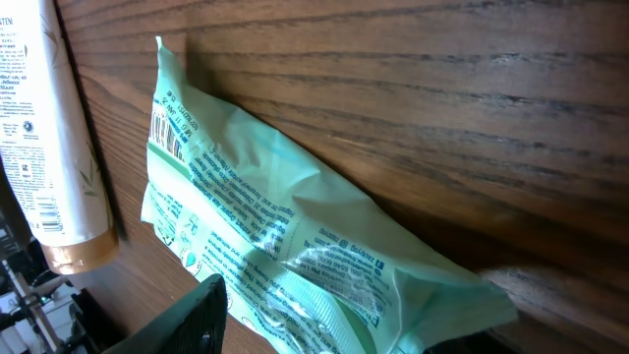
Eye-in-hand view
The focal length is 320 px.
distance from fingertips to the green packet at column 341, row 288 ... 16mm
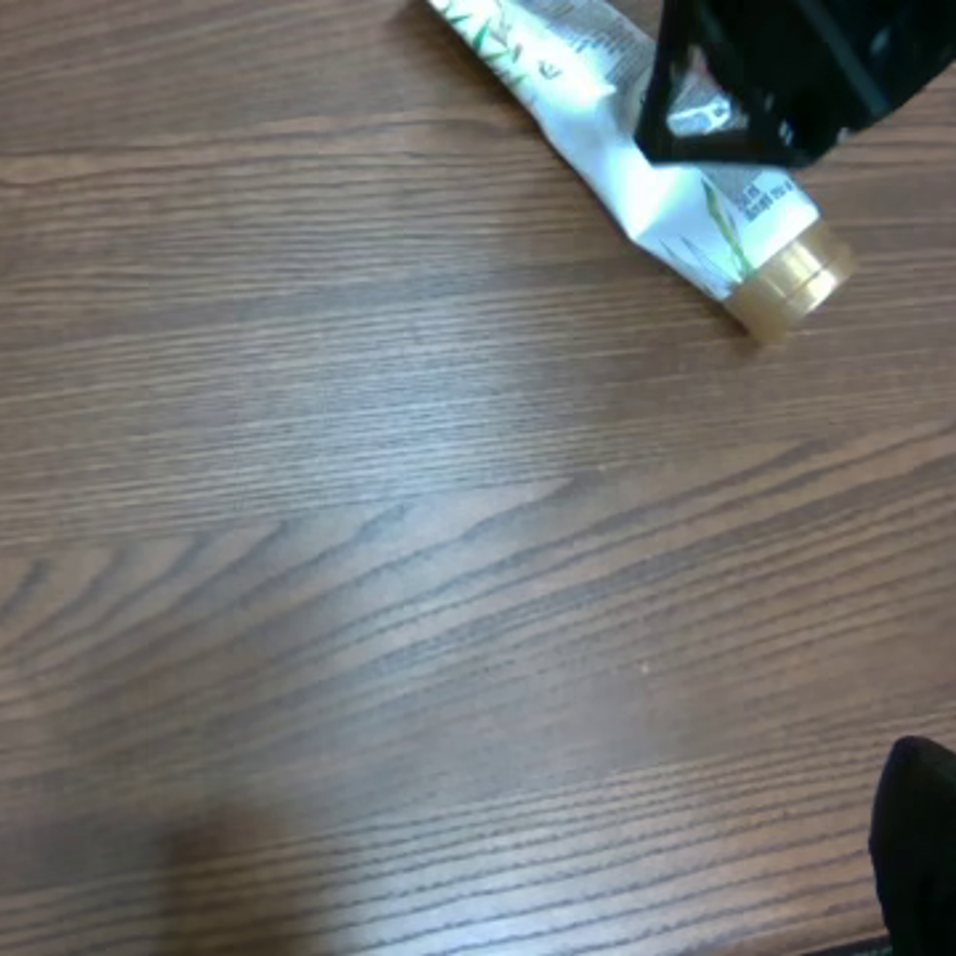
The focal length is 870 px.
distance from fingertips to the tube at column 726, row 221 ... 309mm
